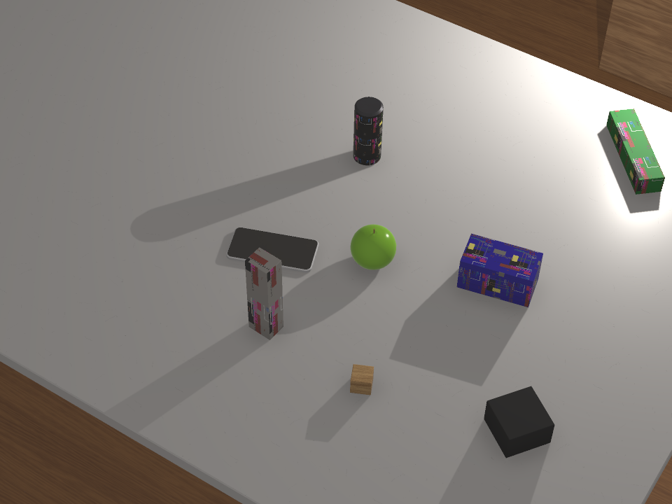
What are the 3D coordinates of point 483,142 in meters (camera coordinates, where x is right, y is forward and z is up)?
(0.284, 2.578, 0.211)

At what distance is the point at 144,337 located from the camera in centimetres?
225.9

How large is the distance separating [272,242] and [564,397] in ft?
1.923

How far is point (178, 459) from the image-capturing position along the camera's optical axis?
2110 mm

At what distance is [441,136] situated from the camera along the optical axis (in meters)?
2.587

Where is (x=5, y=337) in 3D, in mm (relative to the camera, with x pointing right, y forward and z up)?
(-558, 2256, -145)

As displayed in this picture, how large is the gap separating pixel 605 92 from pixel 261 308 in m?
0.910

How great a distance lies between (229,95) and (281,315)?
598 mm

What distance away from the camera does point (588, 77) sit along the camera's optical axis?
4.023 metres

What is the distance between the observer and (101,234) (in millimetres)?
2411

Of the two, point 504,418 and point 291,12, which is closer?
point 504,418

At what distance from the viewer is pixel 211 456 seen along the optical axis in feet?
6.911

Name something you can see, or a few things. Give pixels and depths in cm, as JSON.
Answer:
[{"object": "box", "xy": [499, 270], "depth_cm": 227.3}, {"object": "cube", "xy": [362, 379], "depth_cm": 216.5}]

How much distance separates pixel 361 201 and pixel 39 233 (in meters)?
0.588

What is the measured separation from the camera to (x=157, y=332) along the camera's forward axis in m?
2.266

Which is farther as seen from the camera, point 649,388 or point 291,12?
point 291,12

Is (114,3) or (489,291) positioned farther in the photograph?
(114,3)

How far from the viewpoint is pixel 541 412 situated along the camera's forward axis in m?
2.105
